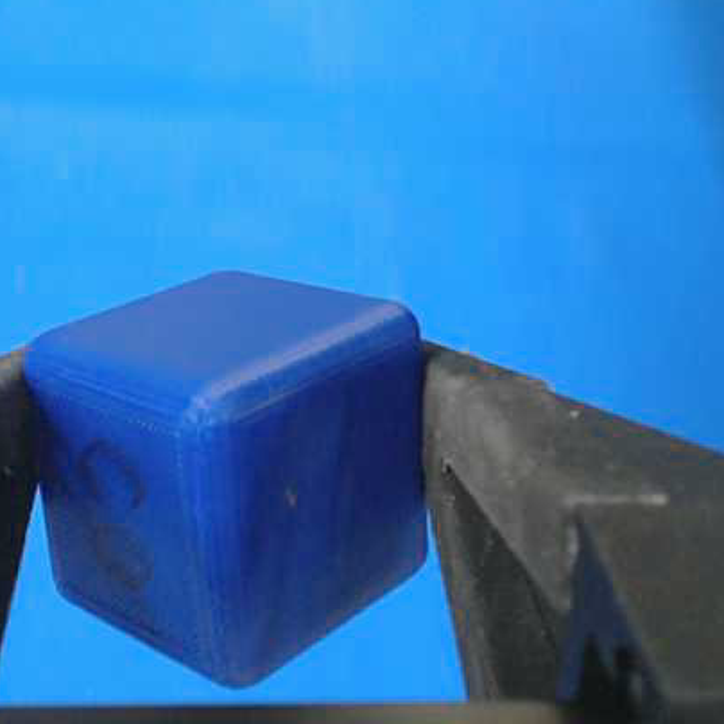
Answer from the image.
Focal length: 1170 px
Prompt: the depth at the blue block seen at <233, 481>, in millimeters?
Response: The camera is 118 millimeters from the blue block seen at <233, 481>.

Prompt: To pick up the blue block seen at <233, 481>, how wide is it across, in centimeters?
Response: I'd put it at 4.6 centimeters.

